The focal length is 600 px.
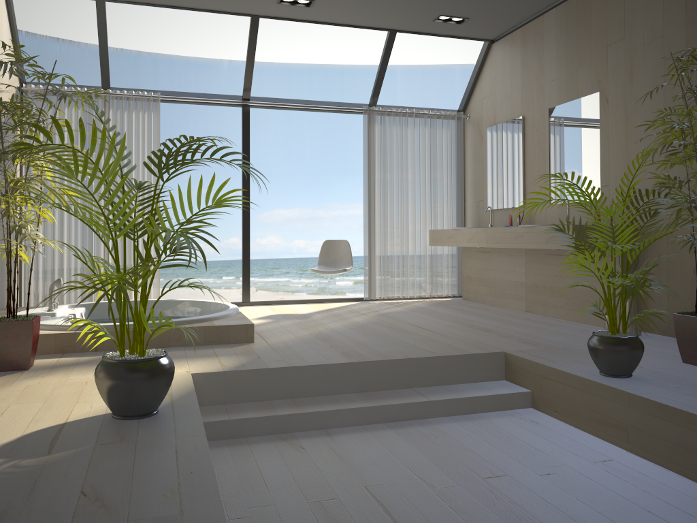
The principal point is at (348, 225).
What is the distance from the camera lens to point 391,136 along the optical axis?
21.4 feet

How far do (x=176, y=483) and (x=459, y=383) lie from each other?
85.5 inches

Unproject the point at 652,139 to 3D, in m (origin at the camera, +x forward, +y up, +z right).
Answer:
(4.28, 0.61, 2.16)

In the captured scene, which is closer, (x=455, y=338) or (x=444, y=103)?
(x=455, y=338)

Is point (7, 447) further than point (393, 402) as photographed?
No

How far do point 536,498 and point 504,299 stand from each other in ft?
12.4

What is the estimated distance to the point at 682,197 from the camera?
10.8 feet

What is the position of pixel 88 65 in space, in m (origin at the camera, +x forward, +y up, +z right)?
(14.90, 3.94, -6.44)

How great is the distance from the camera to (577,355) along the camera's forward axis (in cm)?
352

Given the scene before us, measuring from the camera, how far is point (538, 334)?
4.29 m

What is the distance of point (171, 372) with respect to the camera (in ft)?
7.76

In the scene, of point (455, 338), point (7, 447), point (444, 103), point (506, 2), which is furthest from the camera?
point (444, 103)

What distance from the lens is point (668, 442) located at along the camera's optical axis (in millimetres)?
2468

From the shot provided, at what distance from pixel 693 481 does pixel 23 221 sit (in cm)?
330

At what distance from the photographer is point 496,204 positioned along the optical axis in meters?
6.21

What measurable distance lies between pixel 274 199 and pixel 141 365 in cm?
1437

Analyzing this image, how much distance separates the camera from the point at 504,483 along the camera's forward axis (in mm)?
2336

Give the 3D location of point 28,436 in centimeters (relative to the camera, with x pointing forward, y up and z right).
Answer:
(211, -74, -112)

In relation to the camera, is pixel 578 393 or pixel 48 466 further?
pixel 578 393

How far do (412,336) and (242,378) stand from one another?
4.82 ft

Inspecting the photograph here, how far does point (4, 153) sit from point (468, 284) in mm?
4701

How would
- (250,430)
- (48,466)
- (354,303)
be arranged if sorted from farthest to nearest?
(354,303) → (250,430) → (48,466)

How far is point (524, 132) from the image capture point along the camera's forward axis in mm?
5779
